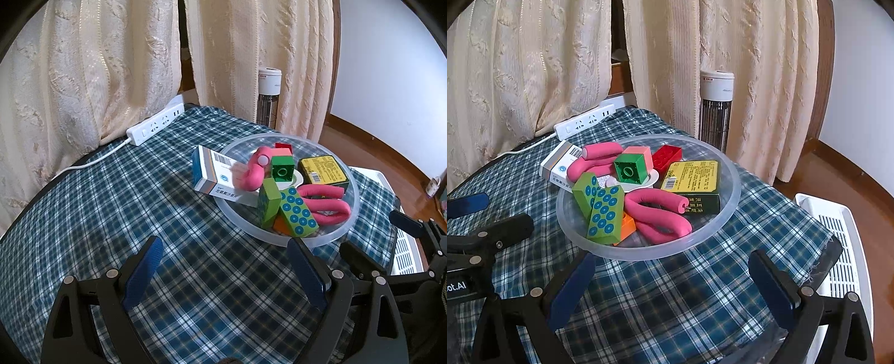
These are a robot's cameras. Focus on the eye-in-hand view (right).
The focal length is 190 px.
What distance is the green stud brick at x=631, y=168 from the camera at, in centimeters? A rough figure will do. 22 centimetres
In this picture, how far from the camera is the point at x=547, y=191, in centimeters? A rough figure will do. 26 centimetres
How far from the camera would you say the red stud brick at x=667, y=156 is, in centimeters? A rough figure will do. 28 centimetres
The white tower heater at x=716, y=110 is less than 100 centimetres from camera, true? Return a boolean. true
